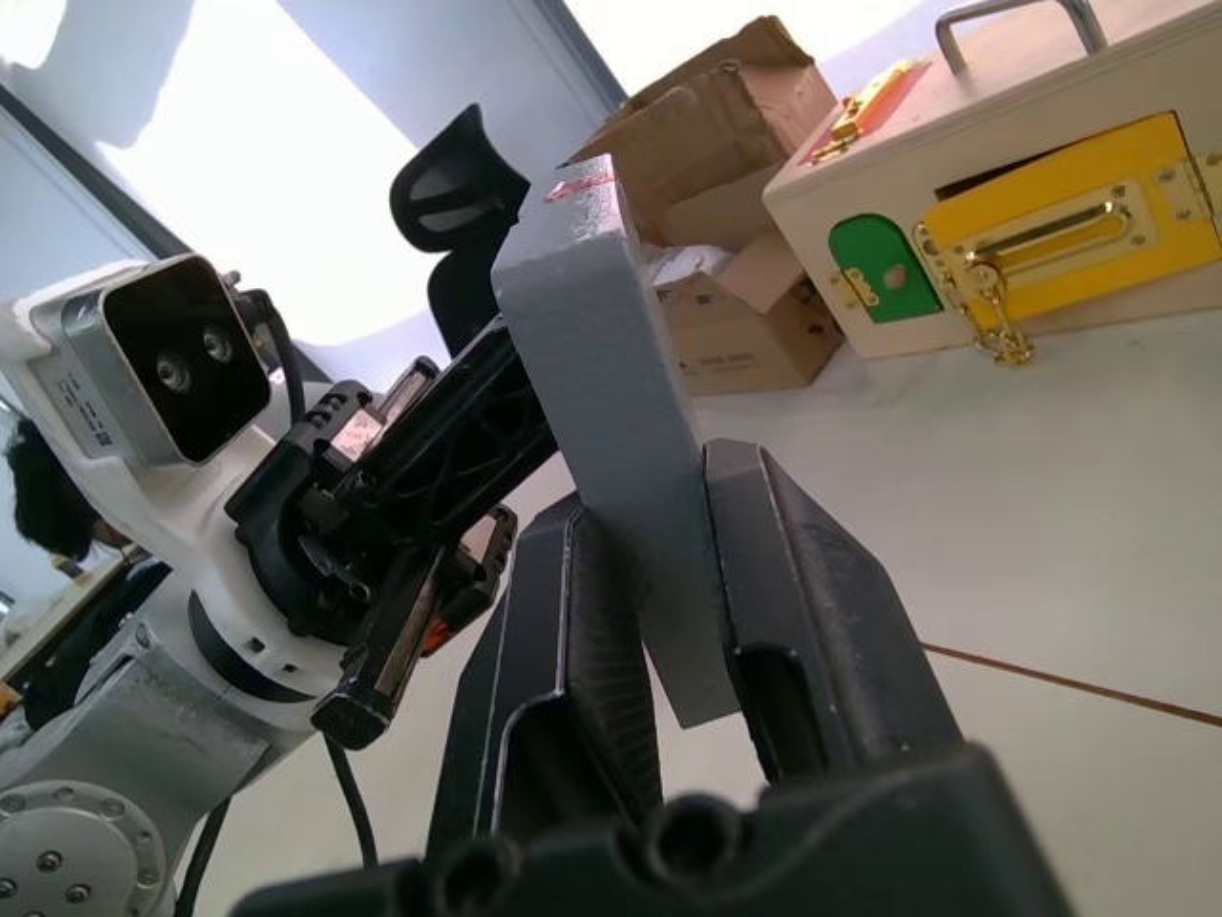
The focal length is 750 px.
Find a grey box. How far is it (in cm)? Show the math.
Position in the image: (579, 304)
Edge pixels: (570, 466), (689, 426)
Size in the image = √((689 - 570)² + (466 - 426)²) = 126 px
Physical size ≈ 1.5 cm
Depth = focal length × physical size / size in the image = 750 × 1.5 / 126 = 8.9 cm
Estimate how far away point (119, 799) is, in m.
0.191
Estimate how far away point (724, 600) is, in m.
0.068
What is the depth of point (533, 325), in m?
0.084
